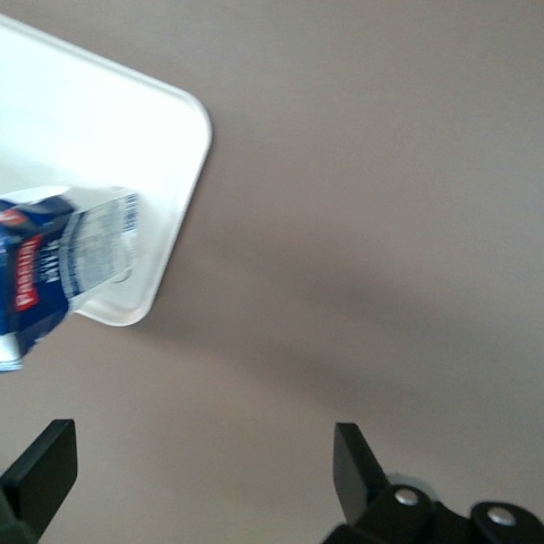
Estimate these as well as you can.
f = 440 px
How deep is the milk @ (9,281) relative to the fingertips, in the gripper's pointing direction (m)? 0.064 m
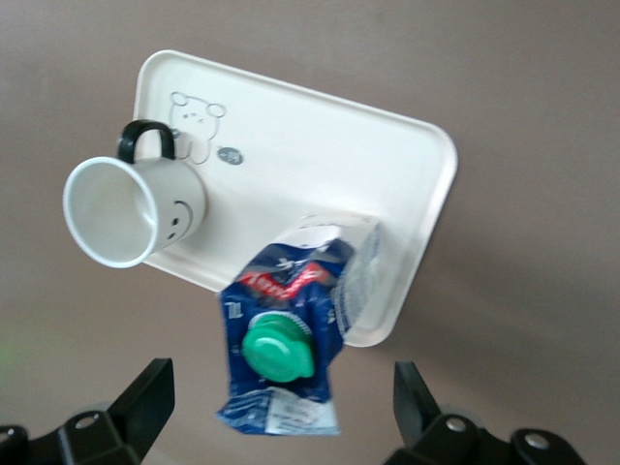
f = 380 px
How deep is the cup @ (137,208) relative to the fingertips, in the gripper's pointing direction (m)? 0.225 m
